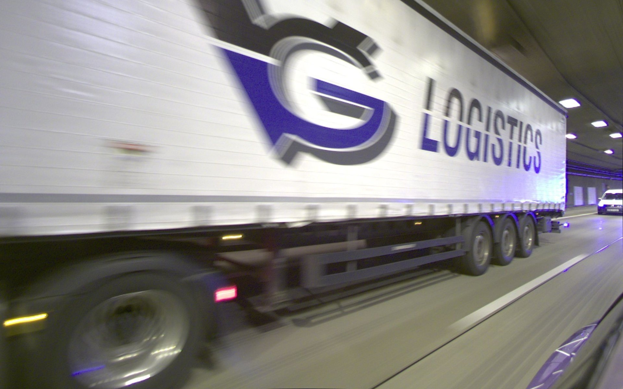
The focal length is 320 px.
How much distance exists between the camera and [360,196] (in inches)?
134

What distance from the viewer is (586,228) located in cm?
1309

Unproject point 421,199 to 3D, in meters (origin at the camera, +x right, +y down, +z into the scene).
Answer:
(1.52, 0.11, 4.28)

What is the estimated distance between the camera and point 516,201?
262 inches

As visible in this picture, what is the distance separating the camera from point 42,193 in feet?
5.69

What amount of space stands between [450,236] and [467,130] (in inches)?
74.2

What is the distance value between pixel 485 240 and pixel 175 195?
5.82 meters

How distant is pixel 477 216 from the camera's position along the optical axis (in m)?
5.66

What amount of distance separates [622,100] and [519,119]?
10.6 metres

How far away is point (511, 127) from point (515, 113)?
65 centimetres

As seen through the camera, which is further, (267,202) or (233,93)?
(267,202)

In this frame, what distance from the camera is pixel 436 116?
4603mm

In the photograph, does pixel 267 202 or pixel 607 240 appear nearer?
pixel 267 202

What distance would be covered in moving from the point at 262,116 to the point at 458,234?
4.53 meters

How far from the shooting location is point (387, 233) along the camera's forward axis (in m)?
7.10

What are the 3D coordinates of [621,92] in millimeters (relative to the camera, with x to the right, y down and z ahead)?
(11667, -3497, 11958)

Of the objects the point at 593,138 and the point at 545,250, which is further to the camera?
the point at 593,138

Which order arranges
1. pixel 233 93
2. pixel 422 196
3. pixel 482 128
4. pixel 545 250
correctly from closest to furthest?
pixel 233 93 → pixel 422 196 → pixel 482 128 → pixel 545 250

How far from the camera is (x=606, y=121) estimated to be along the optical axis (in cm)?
1554

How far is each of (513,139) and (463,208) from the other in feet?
8.51

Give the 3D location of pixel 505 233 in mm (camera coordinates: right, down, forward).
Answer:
(3939, 810, 6402)

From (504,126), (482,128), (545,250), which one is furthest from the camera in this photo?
(545,250)

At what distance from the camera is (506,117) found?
6.35 metres
